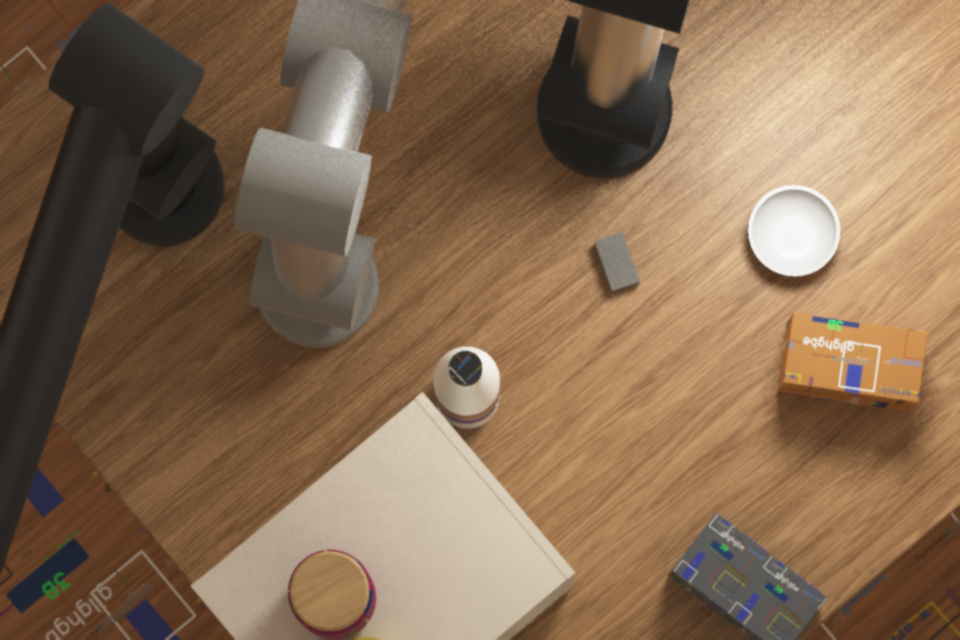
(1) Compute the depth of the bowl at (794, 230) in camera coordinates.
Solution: 3.41 metres
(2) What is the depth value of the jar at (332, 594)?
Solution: 3.01 metres
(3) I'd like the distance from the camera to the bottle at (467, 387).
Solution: 3.19 metres
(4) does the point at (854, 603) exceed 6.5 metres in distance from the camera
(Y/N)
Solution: N
